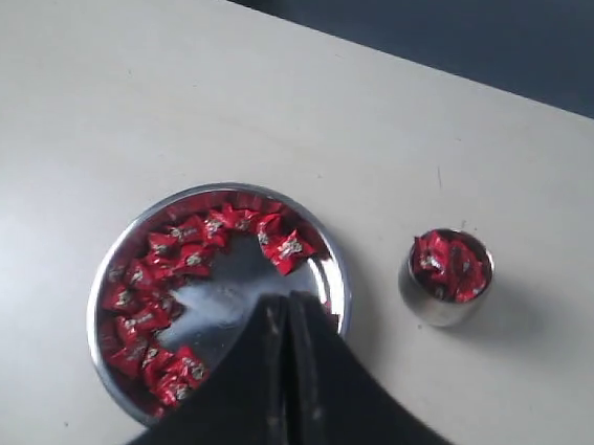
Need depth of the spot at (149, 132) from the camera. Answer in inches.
23.8
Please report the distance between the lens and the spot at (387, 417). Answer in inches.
2.8
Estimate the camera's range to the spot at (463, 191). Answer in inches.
21.2
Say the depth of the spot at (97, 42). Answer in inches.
26.6
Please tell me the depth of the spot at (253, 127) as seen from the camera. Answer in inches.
23.5
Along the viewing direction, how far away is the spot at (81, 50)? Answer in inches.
26.4
